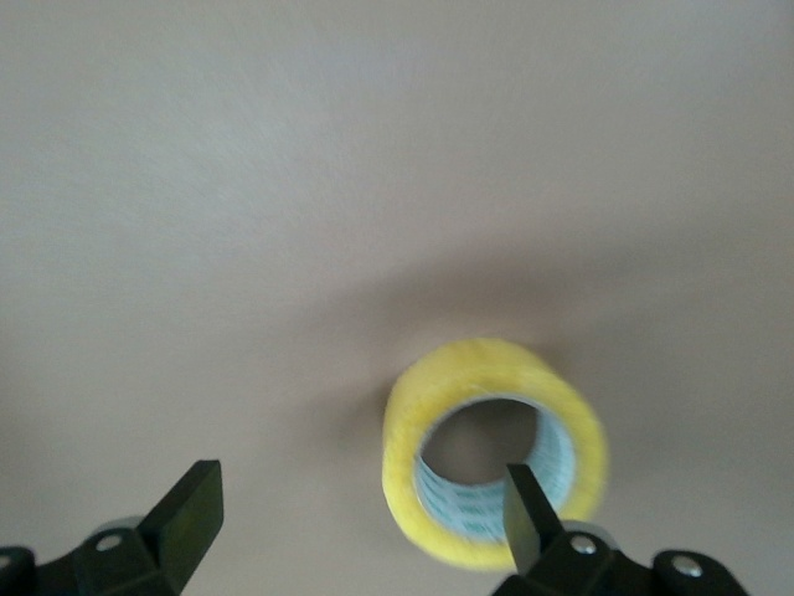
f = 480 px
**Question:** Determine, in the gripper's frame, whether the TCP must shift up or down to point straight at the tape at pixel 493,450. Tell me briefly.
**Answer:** It's down in the gripper's frame.

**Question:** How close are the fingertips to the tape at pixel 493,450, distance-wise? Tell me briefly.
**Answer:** About 14 cm from the tape at pixel 493,450.

